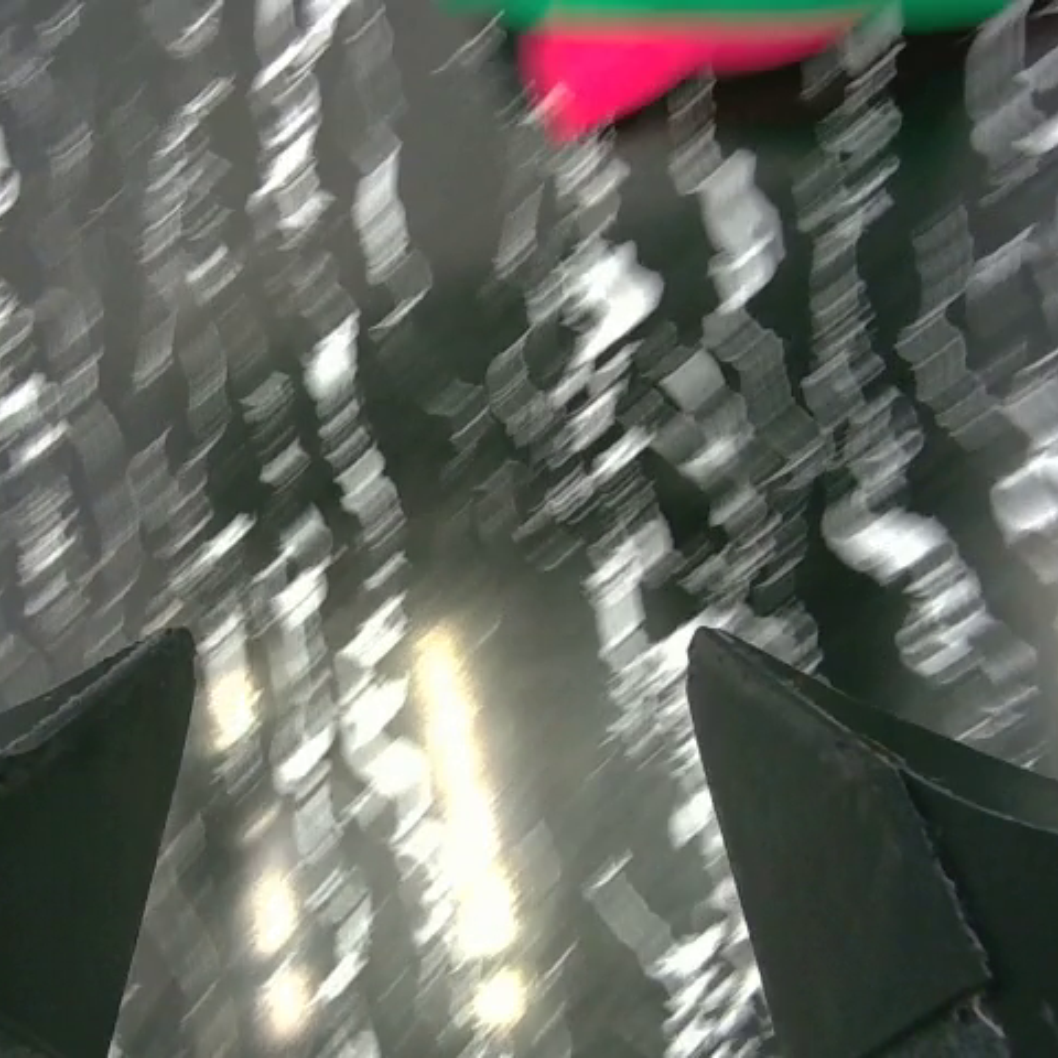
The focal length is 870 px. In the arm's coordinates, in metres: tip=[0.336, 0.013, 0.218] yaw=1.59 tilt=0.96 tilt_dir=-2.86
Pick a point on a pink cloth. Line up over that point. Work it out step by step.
Pink cloth: at (611, 71)
Spot straight below the gripper: (623, 606)
Gap right in the picture ≈ 0.006 m
Gap up in the picture ≈ 0.193 m
Picture right, in the arm's axes = (cos(yaw), sin(yaw)) = (cos(1.59), sin(1.59)) = (-0.019, 1.000)
Picture up, in the arm's axes = (-sin(yaw), cos(yaw)) = (-1.000, -0.019)
Move = gap right × picture right + gap up × picture up = 0.006 × (-0.019, 1.000) + 0.193 × (-1.000, -0.019) = (-0.193, 0.002) m
New position = tip + move = (0.336, 0.013) + (-0.193, 0.002) = (0.143, 0.015) m
Distance to move = √((-0.193)² + 0.002²) = 0.193 m
Lined up to begin with (within 0.02 m)? 0.193 ≥ 0.02, so no
